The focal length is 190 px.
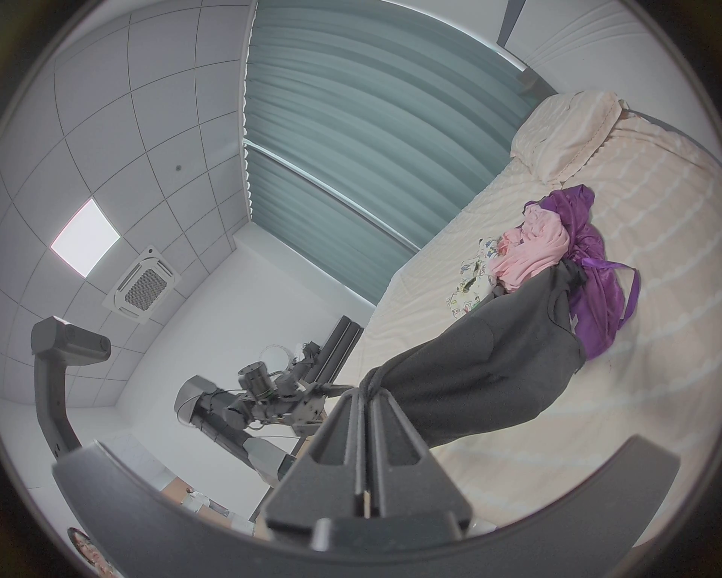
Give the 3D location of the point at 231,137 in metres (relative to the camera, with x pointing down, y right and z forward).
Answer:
(-1.831, -1.560, 1.701)

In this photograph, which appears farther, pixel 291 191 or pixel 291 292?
pixel 291 292

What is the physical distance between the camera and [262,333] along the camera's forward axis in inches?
115.14

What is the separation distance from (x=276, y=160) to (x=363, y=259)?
1.694m

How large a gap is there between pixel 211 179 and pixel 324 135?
158.0 centimetres

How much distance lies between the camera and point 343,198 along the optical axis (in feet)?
6.567

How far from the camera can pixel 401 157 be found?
1.417 meters

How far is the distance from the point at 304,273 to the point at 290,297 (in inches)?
19.31

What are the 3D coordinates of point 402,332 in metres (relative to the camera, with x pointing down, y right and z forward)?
(0.215, 0.210, 0.942)

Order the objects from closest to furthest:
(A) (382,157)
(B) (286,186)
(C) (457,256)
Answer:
1. (C) (457,256)
2. (A) (382,157)
3. (B) (286,186)

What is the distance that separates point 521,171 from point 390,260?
1.838 m

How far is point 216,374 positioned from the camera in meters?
2.452

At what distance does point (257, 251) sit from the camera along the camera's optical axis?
3.073m

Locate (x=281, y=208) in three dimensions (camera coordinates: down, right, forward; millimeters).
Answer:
(-1182, -1149, 2604)

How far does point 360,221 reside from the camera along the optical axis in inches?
85.36

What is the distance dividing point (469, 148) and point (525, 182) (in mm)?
844

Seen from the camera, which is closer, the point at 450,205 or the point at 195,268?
the point at 450,205

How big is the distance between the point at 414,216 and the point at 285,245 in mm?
2359

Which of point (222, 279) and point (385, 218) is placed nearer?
point (385, 218)

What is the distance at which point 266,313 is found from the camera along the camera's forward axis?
3.058 metres

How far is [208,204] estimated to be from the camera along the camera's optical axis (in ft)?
6.886

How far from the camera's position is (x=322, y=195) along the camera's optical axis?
212.0cm

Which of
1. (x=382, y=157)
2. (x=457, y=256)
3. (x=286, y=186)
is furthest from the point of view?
(x=286, y=186)
